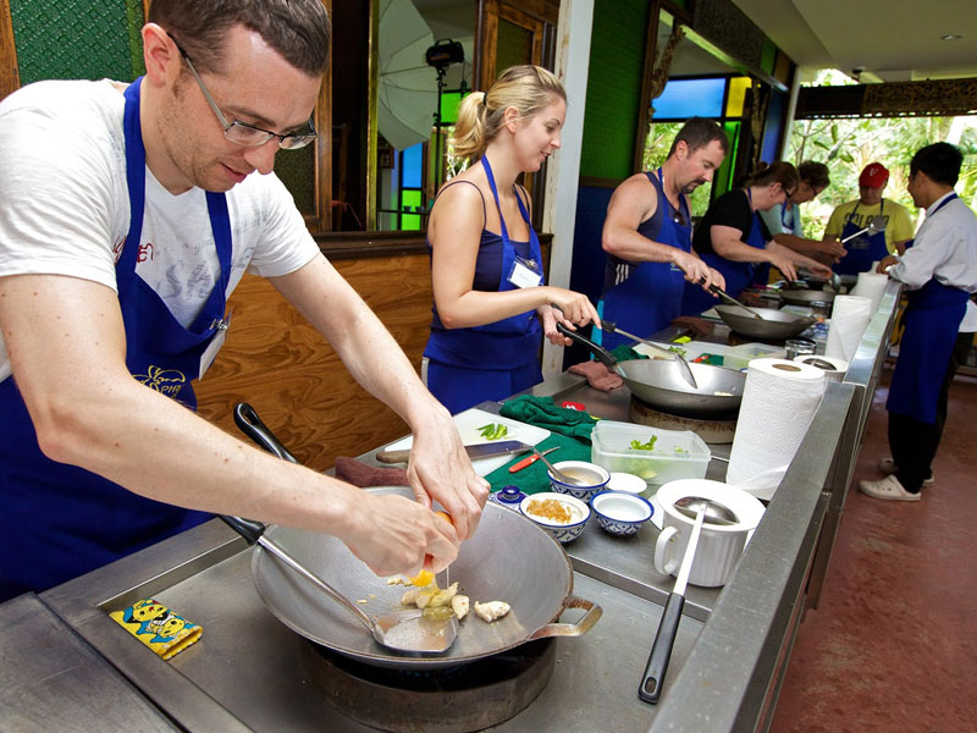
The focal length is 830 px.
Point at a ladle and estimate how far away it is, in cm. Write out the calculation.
Location: (380, 627)
Opposite edges: (219, 514), (446, 649)
Size in the image = √((446 - 219)² + (649 - 514)²) = 264 px
True size ≈ 29.3 cm
Depth = focal length × true size / size in the image = 830 × 29.3 / 264 = 92.1 cm
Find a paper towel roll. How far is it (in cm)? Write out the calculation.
Location: (772, 422)
Opposite edges: (748, 490), (794, 362)
Size in the image = √((794 - 748)² + (490 - 362)²) = 136 px
True size ≈ 20.2 cm
Depth = focal length × true size / size in the image = 830 × 20.2 / 136 = 123.3 cm
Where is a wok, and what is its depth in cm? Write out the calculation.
Location: (470, 569)
Opposite edges: (254, 566), (599, 606)
Size in the image = √((599 - 254)² + (606 - 566)²) = 347 px
True size ≈ 40.0 cm
Depth = focal length × true size / size in the image = 830 × 40.0 / 347 = 95.7 cm
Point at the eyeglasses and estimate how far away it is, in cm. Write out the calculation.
Location: (249, 130)
Opposite edges: (171, 37), (296, 149)
Size in the image = √((296 - 171)² + (149 - 37)²) = 168 px
True size ≈ 18.7 cm
Depth = focal length × true size / size in the image = 830 × 18.7 / 168 = 92.4 cm
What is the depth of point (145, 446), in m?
0.768
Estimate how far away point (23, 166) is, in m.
0.808
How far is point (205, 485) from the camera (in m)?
0.777
